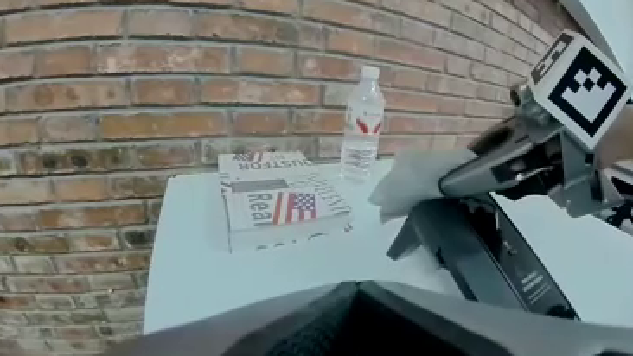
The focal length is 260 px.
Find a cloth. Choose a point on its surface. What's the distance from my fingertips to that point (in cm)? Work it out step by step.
Where the fingertips would meet: pixel (369, 276), depth: about 11.0 cm
Cloth: pixel (412, 180), depth: about 27.7 cm
Ahead = object depth - fingertip depth = 27.7 - 11.0 = 16.7 cm
Right of the fingertips: about 5.8 cm
Down from the fingertips: about -2.7 cm
Total distance = sqrt(ahead^2 + right^2 + down^2) = sqrt(16.7^2 + 5.8^2 + (-2.7)^2) = 17.9 cm
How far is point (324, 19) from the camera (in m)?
0.493
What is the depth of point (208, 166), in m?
0.478
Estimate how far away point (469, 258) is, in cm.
22.9
